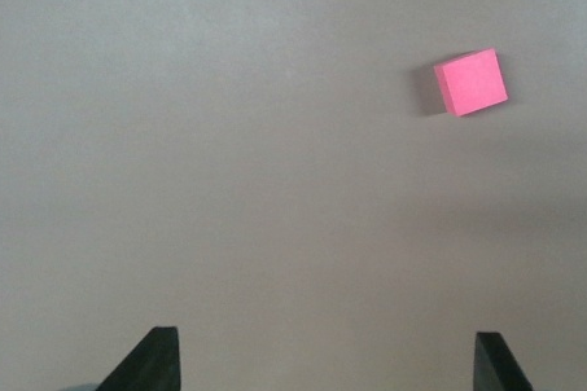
- How far left or right should I steer the arm to line up with the pink cube at (x=472, y=83)?
a) right: 13.4 cm b) left: 13.4 cm
- a
- How far forward is the pink cube at (x=472, y=83), measured from the fingertips along where the gripper points?
a) 7.5 cm b) 13.1 cm c) 40.0 cm d) 22.9 cm
- c
- Check the wrist cam and decide if the hand goes up or down to aim at the pink cube at (x=472, y=83).
a) up b) down
- a
